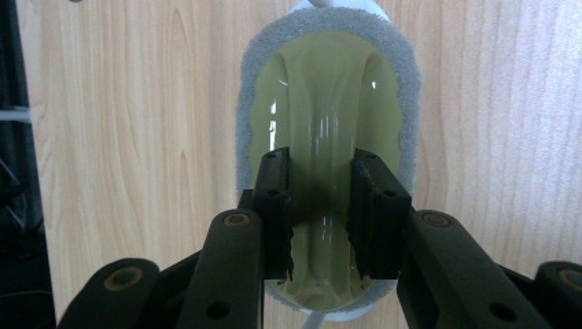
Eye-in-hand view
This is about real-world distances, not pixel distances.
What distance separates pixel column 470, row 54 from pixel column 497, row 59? The distance is about 1.2 cm.
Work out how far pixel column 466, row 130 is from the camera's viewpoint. Close to 14.5 cm.
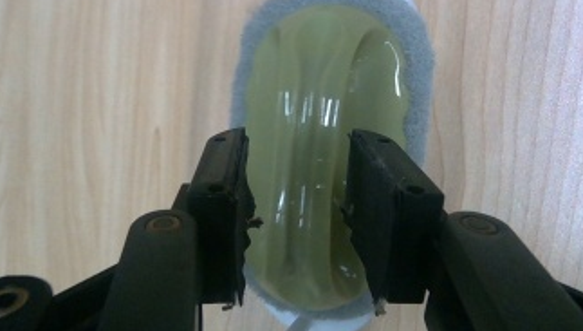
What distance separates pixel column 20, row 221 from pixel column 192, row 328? The distance is about 32.6 cm.
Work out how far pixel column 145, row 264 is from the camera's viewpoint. Close to 6.1 cm.
